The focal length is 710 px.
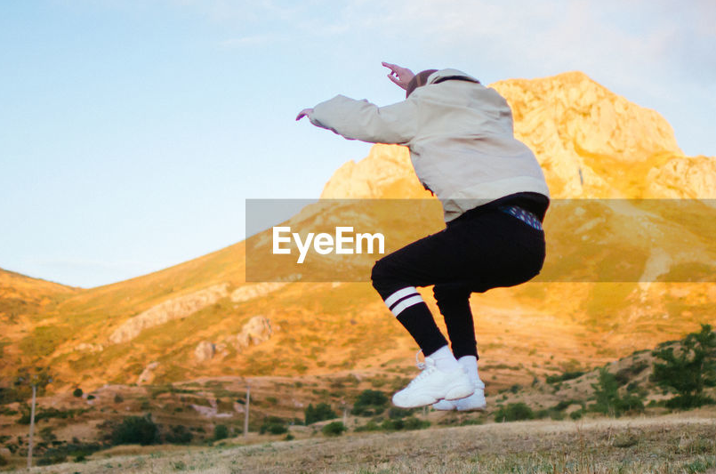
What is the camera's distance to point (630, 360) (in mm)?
54033

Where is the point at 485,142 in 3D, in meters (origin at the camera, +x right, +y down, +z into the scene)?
(0.82, -0.61, 4.54)

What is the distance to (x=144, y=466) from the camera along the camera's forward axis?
68.7 ft

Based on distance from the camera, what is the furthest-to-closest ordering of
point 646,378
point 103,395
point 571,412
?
point 103,395 → point 646,378 → point 571,412

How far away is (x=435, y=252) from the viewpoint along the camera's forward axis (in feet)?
14.9

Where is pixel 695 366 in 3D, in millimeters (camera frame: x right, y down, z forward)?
(15966, 6135, 32509)

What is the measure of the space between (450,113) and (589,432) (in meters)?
9.50

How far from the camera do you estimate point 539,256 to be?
453cm

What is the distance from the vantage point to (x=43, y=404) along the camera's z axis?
7151cm

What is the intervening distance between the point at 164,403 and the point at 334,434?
32490 mm

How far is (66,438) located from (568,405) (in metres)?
38.8

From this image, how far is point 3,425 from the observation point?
6269 centimetres

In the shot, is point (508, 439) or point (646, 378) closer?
point (508, 439)

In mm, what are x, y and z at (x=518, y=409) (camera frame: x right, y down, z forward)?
(9279, 9940, 40453)

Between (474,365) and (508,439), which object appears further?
(508,439)

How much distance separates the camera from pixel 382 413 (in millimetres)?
59785

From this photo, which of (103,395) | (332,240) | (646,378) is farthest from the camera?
(103,395)

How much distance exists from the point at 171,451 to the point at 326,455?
100.0ft

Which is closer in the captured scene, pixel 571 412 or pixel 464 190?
pixel 464 190

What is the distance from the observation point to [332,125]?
4756 millimetres

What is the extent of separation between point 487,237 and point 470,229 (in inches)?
5.5

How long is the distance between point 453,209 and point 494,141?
1.66 ft

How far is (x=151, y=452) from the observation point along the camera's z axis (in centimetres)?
4378
